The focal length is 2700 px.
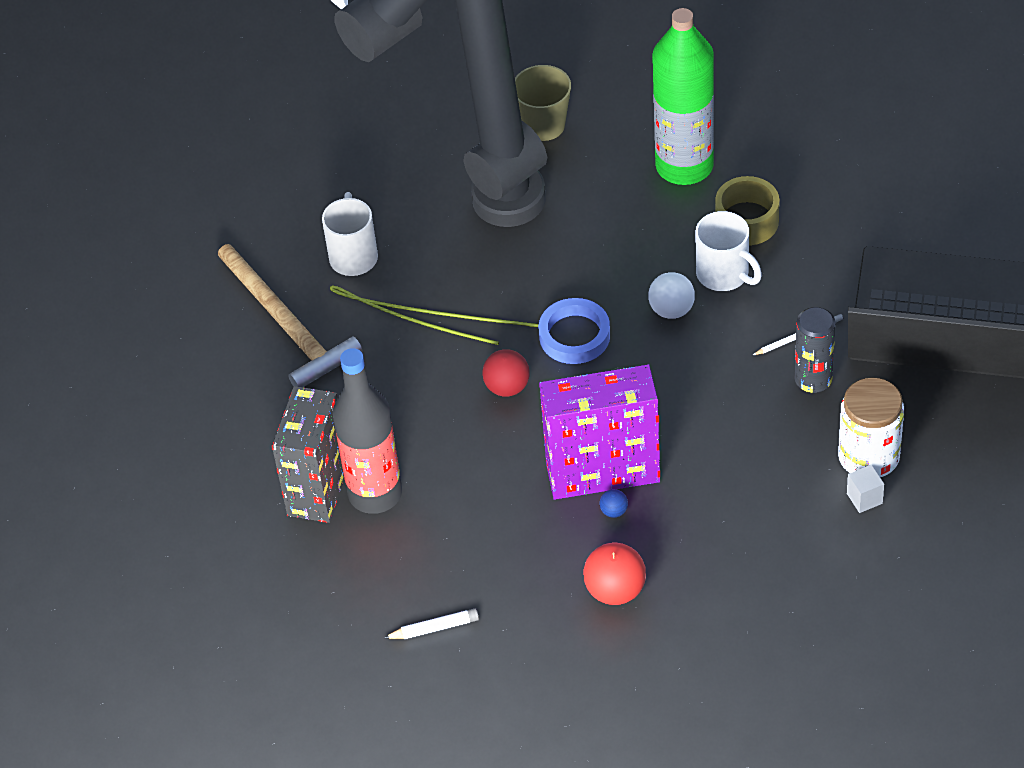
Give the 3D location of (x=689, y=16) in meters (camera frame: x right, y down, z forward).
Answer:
(0.252, -0.522, 3.832)

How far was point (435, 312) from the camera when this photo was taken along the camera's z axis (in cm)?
392.5

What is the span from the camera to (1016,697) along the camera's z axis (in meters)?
3.481

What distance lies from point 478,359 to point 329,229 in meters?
0.292

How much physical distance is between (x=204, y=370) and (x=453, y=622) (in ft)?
1.911

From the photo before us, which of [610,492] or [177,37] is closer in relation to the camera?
[610,492]

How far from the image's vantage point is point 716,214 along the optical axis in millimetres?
3899

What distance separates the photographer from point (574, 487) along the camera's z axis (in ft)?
12.137

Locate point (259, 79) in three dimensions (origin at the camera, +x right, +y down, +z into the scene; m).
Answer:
(-0.397, -0.479, 4.241)

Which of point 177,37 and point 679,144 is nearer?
point 679,144

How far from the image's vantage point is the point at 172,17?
14.230 ft

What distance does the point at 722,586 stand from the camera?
3.612 meters

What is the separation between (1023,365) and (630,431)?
0.572 m

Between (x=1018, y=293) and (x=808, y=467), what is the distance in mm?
428

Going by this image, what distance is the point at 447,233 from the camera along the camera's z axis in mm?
4022

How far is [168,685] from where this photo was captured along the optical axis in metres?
3.570
